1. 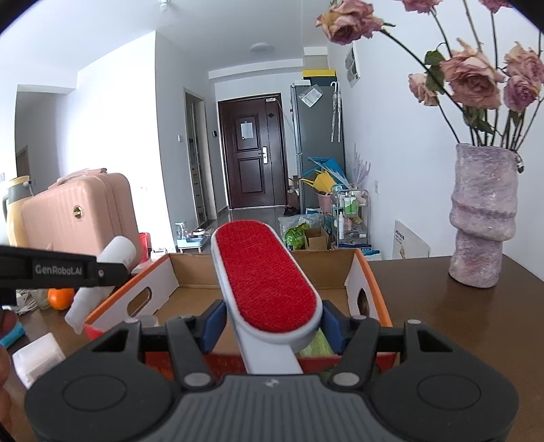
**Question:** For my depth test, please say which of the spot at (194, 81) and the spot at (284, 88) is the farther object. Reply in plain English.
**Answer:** It would be the spot at (284, 88).

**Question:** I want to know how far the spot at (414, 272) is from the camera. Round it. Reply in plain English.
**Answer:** 0.4 m.

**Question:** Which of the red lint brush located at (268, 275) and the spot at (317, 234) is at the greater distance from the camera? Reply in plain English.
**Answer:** I'd go with the spot at (317, 234).

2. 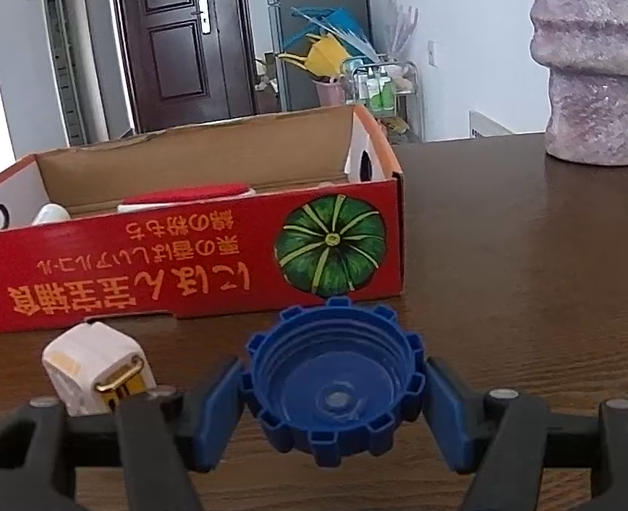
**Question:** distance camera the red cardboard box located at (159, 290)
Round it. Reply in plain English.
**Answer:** 0.3 m or so.

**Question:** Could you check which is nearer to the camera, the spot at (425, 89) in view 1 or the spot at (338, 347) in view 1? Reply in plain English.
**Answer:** That's the spot at (338, 347) in view 1.

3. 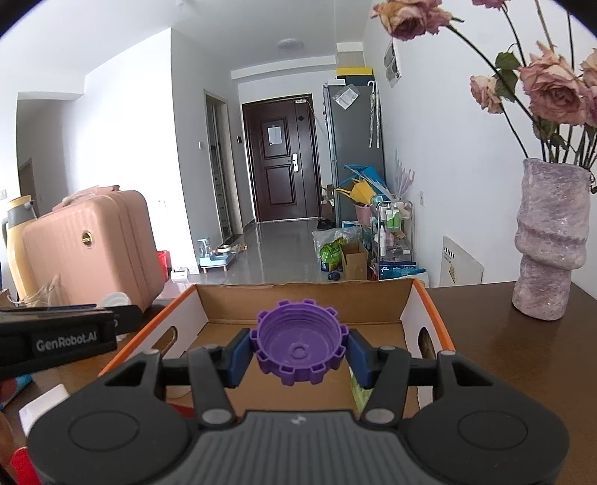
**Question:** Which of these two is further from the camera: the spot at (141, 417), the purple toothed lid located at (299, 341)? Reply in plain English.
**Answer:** The purple toothed lid located at (299, 341) is the more distant one.

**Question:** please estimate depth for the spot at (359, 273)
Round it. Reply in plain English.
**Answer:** About 2.1 m.

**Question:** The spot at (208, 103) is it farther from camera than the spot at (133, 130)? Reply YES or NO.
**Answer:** YES

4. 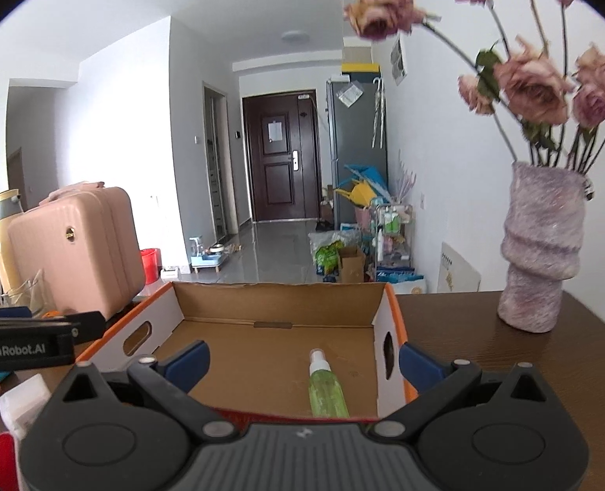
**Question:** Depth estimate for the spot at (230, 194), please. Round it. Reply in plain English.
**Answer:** Estimated at 4.0 m.

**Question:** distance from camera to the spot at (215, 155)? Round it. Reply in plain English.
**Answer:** Looks like 3.6 m.

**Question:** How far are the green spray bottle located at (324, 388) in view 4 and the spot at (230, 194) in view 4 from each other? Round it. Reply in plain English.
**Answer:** About 3.9 m.

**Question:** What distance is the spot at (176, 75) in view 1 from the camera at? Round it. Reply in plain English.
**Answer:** Maybe 2.6 m.

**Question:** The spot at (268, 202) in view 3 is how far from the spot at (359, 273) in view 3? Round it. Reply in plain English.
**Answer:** roughly 3.0 m

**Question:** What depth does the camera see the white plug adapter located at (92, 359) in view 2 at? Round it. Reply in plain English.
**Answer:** Roughly 0.2 m.

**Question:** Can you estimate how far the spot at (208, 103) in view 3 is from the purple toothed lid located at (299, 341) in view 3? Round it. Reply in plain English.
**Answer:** Straight line: 3.8 m.

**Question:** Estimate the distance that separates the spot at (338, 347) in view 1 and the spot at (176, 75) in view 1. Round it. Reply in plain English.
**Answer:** approx 3.6 m

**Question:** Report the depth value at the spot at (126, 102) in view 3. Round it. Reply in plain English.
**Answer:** Around 2.1 m.

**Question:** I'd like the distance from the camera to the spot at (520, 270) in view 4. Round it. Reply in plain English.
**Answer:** Its depth is about 0.3 m.

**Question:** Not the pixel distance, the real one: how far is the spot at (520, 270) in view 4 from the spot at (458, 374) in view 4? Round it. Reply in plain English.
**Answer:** About 0.4 m.

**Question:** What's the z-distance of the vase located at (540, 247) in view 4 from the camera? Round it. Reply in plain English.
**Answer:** 0.3 m, roughly.

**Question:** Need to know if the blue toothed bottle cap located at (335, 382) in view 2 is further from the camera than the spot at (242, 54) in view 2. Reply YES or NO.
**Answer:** NO

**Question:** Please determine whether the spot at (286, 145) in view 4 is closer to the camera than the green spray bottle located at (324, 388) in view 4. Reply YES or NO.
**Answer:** NO

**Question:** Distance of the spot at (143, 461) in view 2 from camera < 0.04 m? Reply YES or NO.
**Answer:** NO

